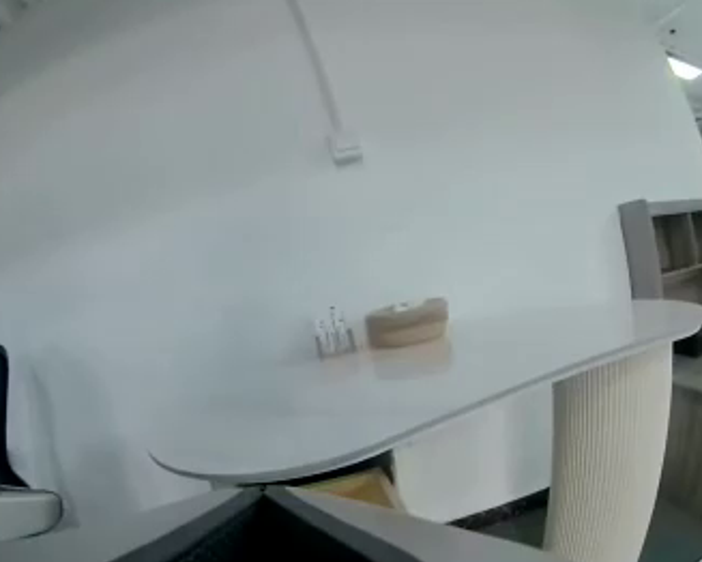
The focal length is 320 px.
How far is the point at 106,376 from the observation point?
79.1 cm

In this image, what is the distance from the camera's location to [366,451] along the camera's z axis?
0.324 metres

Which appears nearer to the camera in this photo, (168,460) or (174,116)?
(168,460)

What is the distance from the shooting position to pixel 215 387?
84.1cm

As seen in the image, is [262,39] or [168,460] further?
[262,39]

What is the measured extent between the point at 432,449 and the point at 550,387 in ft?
1.453

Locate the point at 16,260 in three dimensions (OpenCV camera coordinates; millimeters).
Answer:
(-1144, -117, 764)

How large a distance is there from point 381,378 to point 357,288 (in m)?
0.371

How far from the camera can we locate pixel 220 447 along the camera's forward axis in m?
0.368

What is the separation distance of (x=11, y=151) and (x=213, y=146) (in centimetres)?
85.0

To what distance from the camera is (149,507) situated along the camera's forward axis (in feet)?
2.549

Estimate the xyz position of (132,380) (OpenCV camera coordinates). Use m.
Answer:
(-0.656, 0.295, 0.803)

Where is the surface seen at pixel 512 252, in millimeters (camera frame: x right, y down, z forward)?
(491, -94, 989)

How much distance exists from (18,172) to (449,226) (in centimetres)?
149.5

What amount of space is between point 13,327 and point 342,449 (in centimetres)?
123.2

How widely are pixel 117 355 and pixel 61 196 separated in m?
0.583

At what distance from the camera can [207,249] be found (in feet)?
2.834

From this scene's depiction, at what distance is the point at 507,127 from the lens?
3.337ft

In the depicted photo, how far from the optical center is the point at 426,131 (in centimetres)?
97.5

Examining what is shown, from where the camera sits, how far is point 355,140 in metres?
0.908

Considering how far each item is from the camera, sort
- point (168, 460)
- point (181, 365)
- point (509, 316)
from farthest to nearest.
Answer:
point (509, 316) → point (181, 365) → point (168, 460)

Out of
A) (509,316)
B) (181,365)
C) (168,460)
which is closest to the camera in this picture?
(168,460)
